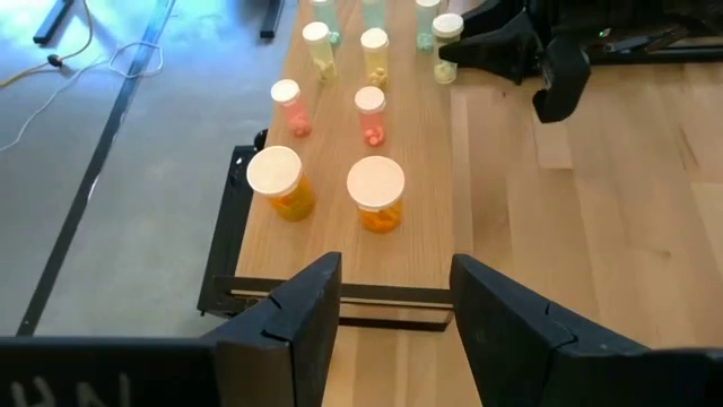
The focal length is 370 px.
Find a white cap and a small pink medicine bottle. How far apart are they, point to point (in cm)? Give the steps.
White cap: pixel (275, 165), depth ≈ 31.6 cm
Small pink medicine bottle: pixel (285, 89), depth ≈ 35.8 cm
Difference in the image plane ≈ 7.9 cm
Depth difference = 35.8 - 31.6 = 4.2 cm
Total distance = sqrt(difference in the image plane^2 + depth difference^2) = sqrt(7.9^2 + 4.2^2) = 8.9 cm
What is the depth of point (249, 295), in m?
0.32
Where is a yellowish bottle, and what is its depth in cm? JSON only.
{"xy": [375, 39], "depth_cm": 36.9}
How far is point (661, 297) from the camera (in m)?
0.43
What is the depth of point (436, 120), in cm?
39.8
